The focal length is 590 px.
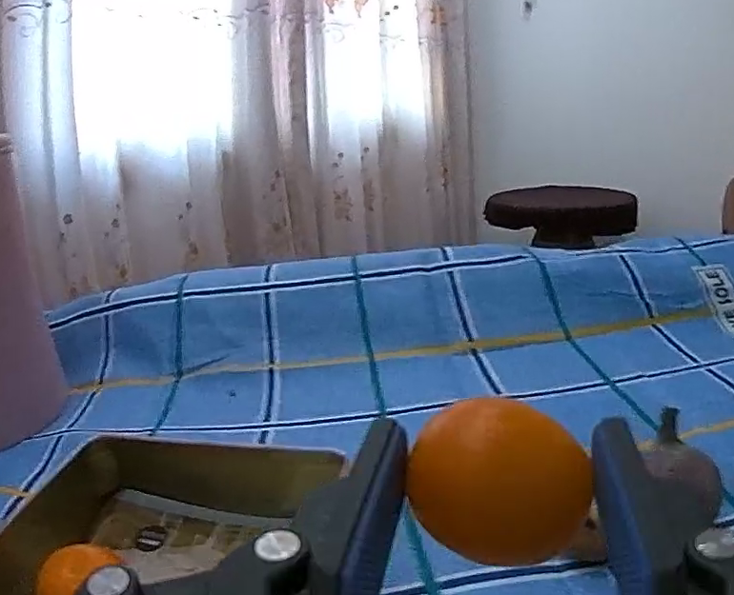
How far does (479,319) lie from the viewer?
456mm

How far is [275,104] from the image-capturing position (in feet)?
4.775

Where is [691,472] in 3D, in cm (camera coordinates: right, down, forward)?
(13.1, 7.5, 20.6)

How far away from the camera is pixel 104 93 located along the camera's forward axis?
3.513 ft

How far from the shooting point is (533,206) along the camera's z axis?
2062 mm

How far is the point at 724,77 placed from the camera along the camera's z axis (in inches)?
79.95

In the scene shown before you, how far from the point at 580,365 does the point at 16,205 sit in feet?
1.452

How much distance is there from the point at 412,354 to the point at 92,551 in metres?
0.288

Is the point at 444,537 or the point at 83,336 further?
the point at 83,336

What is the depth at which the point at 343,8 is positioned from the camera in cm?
172.4

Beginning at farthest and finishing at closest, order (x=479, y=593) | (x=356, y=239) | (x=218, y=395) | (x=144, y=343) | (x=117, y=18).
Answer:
(x=356, y=239), (x=117, y=18), (x=144, y=343), (x=218, y=395), (x=479, y=593)

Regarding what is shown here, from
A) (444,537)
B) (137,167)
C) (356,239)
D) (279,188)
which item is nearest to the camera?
(444,537)

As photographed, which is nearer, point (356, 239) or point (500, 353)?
point (500, 353)

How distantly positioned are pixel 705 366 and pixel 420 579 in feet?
0.897

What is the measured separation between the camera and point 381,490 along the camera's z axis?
9.9cm

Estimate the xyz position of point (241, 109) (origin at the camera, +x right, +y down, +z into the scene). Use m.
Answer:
(-0.335, -0.472, 1.419)

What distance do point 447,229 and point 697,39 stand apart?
1.399 m

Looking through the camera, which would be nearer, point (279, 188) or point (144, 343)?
point (144, 343)

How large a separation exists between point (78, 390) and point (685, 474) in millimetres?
443

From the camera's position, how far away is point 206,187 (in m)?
1.354

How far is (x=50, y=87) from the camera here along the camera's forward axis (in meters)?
0.941

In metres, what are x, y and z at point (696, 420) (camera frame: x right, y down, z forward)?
(0.197, 0.077, 0.308)

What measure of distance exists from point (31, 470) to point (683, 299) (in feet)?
1.704
